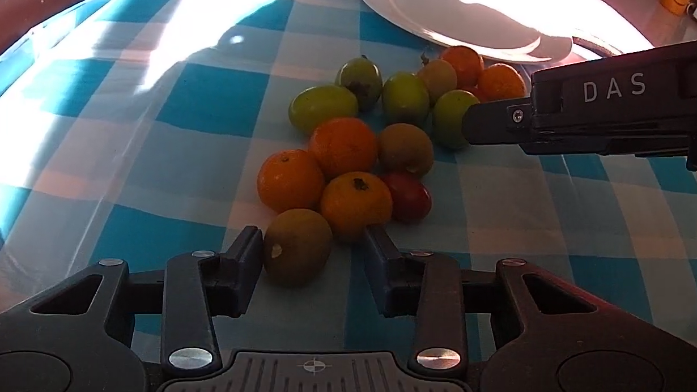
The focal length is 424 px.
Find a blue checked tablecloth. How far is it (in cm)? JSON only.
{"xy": [179, 104], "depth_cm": 23.8}
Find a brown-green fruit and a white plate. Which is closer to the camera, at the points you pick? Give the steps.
Brown-green fruit: pixel (296, 247), depth ≈ 15.4 cm
White plate: pixel (451, 8), depth ≈ 36.2 cm
Depths: 15.4 < 36.2
Answer: brown-green fruit
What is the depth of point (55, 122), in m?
0.221
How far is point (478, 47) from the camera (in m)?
0.299
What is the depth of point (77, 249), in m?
0.165
